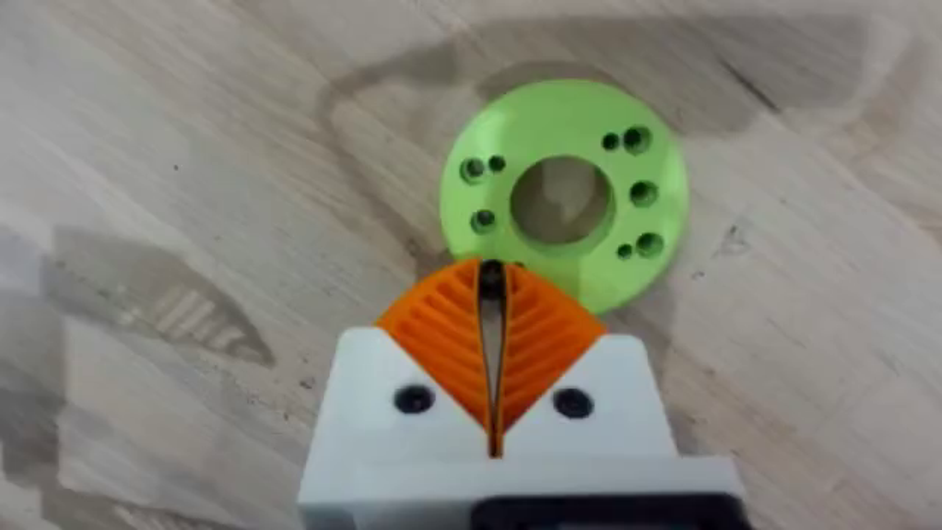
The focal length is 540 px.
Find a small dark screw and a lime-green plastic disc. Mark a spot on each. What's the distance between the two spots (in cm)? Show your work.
Small dark screw: pixel (574, 404), depth ≈ 13.7 cm
Lime-green plastic disc: pixel (567, 117), depth ≈ 18.4 cm
Gap in the image plane ≈ 8.6 cm
Depth gap = 18.4 − 13.7 = 4.7 cm
Straight-line distance = √(gap in the image plane² + depth gap²) = √(8.6² + 4.7²) = 9.8 cm
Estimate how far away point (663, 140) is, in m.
0.184
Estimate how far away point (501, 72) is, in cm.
20.0
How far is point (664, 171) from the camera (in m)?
0.187
